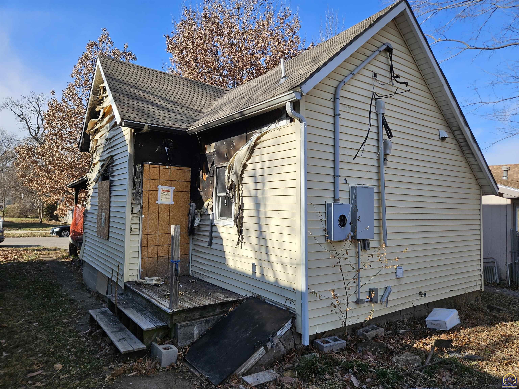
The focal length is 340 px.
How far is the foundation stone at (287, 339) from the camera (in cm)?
440.1
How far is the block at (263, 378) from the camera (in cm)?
391.0
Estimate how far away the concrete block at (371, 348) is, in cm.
433.0
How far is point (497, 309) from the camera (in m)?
6.445
